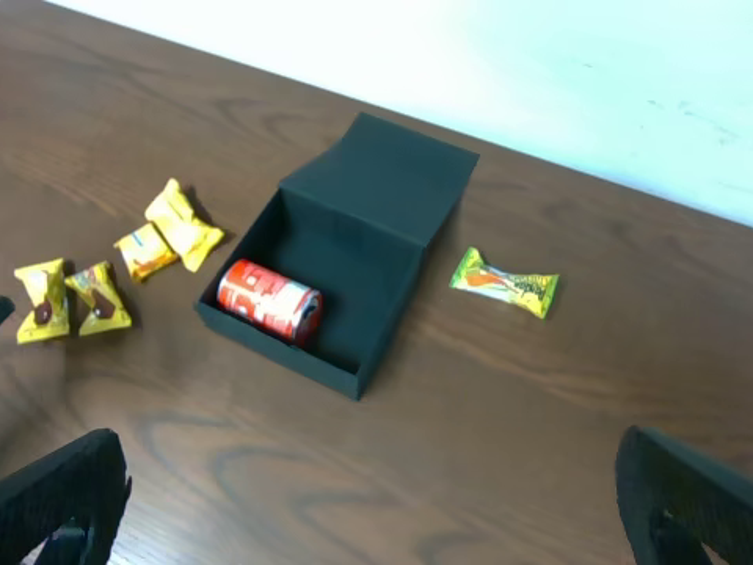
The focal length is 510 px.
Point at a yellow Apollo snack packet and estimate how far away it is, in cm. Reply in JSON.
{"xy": [190, 236], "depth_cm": 64.6}
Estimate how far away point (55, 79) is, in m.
0.829
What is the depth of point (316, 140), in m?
0.774
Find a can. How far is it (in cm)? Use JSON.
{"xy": [261, 295], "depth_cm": 56.4}
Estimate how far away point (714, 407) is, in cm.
58.6
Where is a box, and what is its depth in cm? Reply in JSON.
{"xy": [352, 218], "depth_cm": 61.1}
